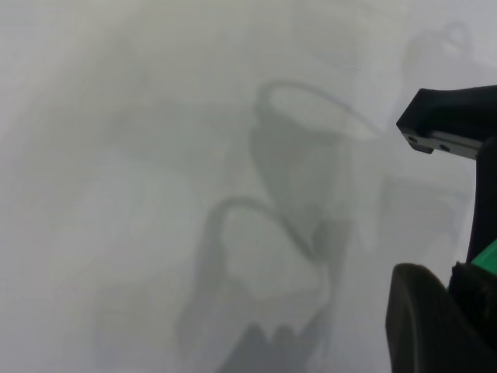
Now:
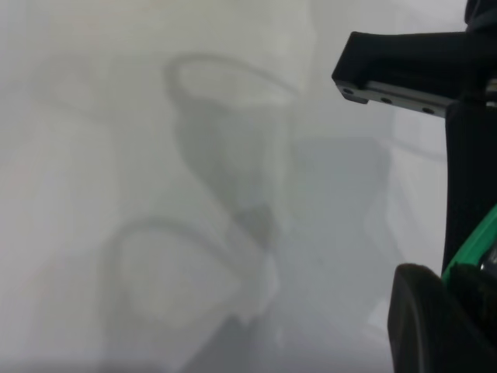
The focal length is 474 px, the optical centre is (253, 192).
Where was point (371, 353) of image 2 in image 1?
out of view
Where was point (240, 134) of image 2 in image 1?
[283, 219]
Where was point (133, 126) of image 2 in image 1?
[173, 208]
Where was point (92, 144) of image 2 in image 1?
[129, 227]
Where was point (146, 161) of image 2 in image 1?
[182, 246]
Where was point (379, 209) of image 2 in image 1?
hidden
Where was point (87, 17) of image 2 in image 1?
[138, 97]
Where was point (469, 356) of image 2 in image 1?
on the gripper
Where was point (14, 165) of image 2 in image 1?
[48, 249]
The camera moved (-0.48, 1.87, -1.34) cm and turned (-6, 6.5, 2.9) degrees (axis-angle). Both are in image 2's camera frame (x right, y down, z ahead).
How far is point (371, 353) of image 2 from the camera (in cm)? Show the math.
Same point in image 1: out of view, so can't triangulate
Depth: about 22.4 cm
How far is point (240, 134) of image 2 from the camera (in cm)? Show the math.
Same point in image 1: (283, 219)
Lens distortion: small
Corrected for the turn = (283, 219) rotated by (6, -6.5, -2.9) degrees = (229, 169)
Shift in y = 169 - 134 = 35 px
Pixels from centre = 169 - 192 = -23 px
Depth = (focal length * move down - pixels from centre * move ahead) / shift = (474 * 1.87 - (-23) * (-1.34)) / 35 = (886.38 - 30.82) / 35 = 855.56 / 35 = 24.4 cm
